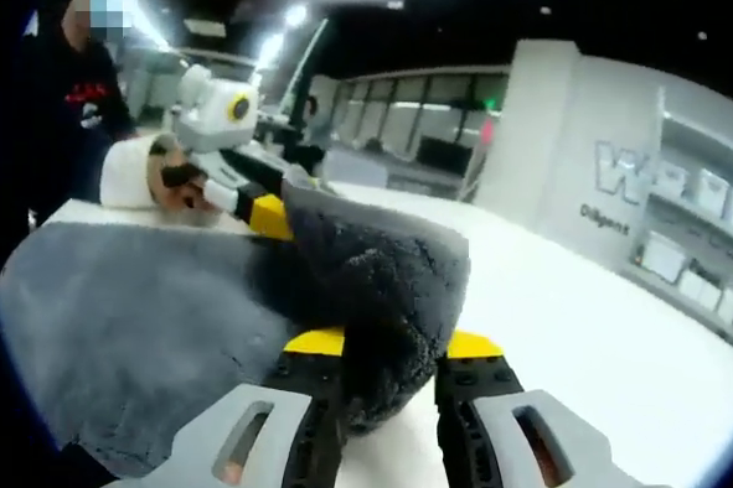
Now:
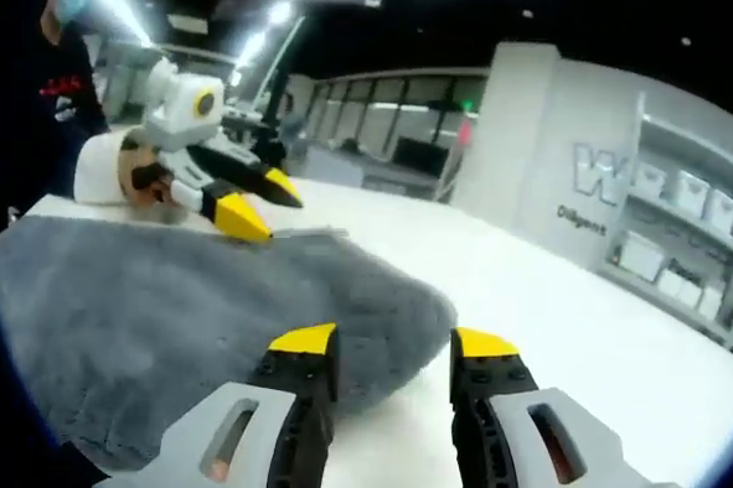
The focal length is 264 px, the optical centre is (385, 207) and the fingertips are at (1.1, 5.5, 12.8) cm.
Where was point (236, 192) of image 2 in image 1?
[272, 193]
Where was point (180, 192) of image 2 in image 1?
[214, 192]
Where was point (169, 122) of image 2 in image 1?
[203, 123]
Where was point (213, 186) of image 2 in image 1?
[249, 187]
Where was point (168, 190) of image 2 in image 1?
[200, 192]
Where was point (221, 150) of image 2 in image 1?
[253, 156]
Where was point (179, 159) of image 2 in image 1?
[212, 160]
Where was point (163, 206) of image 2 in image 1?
[193, 211]
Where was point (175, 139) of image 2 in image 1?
[209, 140]
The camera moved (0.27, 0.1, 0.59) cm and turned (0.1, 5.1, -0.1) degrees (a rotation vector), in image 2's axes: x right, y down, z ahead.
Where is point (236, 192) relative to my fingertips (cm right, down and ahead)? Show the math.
Same point in image 1: (272, 193)
Lens distortion: too large to triangulate
Estimated depth ≈ 19.2 cm
Right of the camera ≈ -12.3 cm
Down from the camera ≈ -1.3 cm
From the fingertips = (right, down, depth) - fingertips = (-12.3, -1.3, 19.2) - (1.1, 5.5, 12.8) = (-13.4, -6.8, 6.4) cm
Between the fingers? no
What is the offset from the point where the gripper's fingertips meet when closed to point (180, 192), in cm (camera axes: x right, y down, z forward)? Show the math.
Same point in image 1: (214, 192)
Lens distortion: too large to triangulate
Estimated depth ≈ 16.6 cm
Right of the camera ≈ -16.7 cm
Down from the camera ≈ -1.3 cm
From the fingertips = (right, down, depth) - fingertips = (-16.7, -1.3, 16.6) - (1.1, 5.5, 12.8) = (-17.8, -6.8, 3.8) cm
Between the fingers? no
